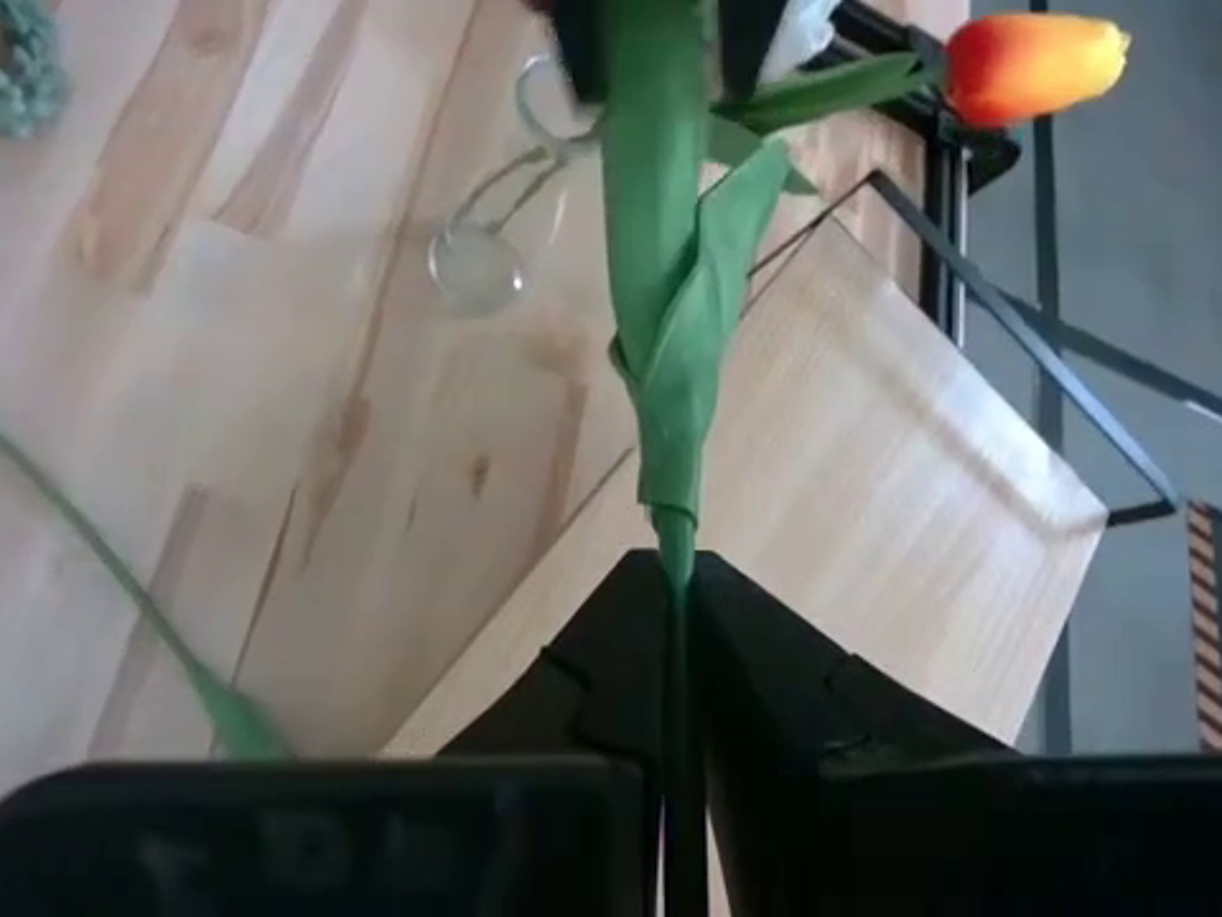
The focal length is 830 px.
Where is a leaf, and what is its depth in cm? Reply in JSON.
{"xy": [846, 87], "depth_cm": 25.9}
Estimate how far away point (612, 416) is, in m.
0.468
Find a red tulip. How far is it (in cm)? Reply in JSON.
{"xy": [1037, 62], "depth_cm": 23.2}
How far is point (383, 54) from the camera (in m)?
0.469
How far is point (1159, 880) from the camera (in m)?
0.035
